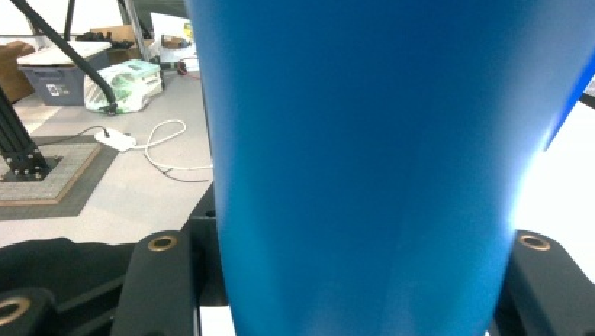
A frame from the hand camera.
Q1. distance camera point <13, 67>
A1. Around 274 cm.

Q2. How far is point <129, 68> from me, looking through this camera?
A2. Around 274 cm.

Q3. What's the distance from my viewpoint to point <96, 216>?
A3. Around 149 cm.

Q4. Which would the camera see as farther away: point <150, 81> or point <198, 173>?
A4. Point <150, 81>.

